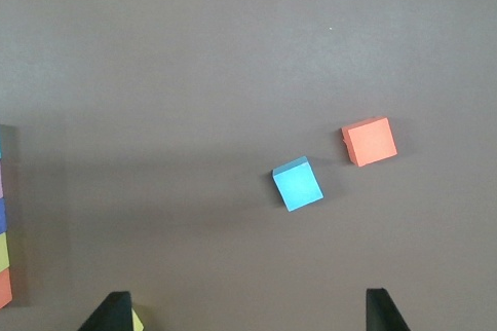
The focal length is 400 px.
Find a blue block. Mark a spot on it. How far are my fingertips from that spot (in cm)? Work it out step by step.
Where the fingertips would meet: at (250, 295), depth ≈ 16.4 cm
Blue block: at (296, 180), depth ≈ 60.5 cm
Forward = object depth - fingertip depth = 60.5 - 16.4 = 44.1 cm
Right of the fingertips ≈ 4.1 cm
Down from the fingertips ≈ -1.5 cm
Total distance = √(forward² + right² + down²) = √(44.1² + 4.1² + (-1.5)²) = 44.3 cm
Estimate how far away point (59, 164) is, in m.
0.658
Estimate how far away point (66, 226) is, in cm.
67.3
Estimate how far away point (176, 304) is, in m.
0.693
